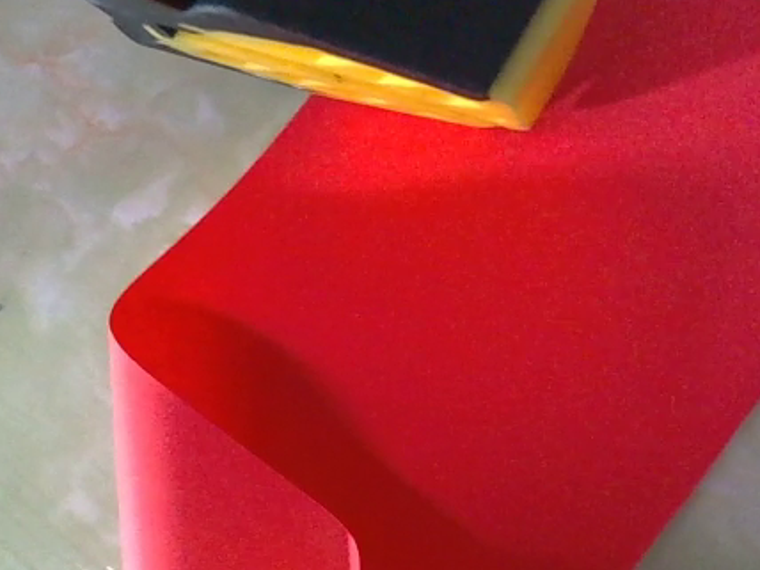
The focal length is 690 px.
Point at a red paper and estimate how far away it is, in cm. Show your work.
Position in the image: (489, 343)
Edge pixels: (263, 156), (697, 481)
Apparent size = sqrt((697 - 263)^2 + (481 - 156)^2) = 542 px
Physical size ≈ 9.8 cm
Depth = focal length * physical size / apparent size = 690 * 9.8 / 542 = 12.5 cm
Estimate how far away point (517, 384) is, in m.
0.115
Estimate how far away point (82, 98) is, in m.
0.156
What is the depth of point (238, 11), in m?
0.069
